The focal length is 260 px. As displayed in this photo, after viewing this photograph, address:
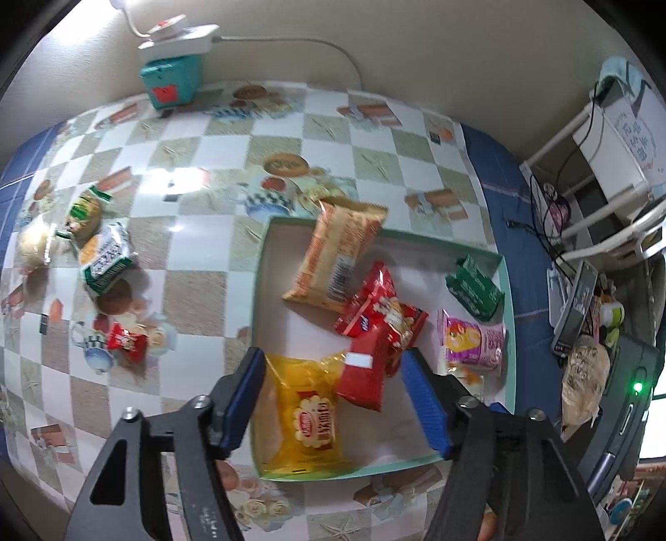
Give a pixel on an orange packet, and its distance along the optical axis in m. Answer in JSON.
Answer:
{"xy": [333, 258], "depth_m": 0.199}

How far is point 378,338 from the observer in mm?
185

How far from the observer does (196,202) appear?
23.5 cm

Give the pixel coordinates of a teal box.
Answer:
(171,79)

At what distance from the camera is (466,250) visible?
26.8 centimetres

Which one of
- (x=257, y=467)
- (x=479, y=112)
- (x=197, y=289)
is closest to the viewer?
(x=257, y=467)

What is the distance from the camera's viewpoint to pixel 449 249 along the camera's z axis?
0.883ft

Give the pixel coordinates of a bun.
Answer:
(36, 246)

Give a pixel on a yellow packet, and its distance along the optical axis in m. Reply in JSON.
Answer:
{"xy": [308, 420], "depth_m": 0.163}

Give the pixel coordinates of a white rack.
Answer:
(604, 146)

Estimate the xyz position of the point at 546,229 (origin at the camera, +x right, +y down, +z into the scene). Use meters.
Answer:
(0.461, -0.122, 0.395)

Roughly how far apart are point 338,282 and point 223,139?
0.237 metres

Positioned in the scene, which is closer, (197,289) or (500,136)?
(197,289)

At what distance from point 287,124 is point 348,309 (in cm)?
26.0

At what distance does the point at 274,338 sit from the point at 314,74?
399mm

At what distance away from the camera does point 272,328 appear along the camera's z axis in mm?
220

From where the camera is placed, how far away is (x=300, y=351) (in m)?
0.220

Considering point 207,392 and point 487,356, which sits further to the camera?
point 487,356

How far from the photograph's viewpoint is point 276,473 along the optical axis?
0.165 meters

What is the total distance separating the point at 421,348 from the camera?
247 mm

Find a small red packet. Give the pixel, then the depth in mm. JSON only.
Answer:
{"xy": [125, 341], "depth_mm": 171}

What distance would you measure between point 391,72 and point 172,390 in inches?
20.63

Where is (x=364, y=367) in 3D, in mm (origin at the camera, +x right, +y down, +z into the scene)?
(23, 57, 171)
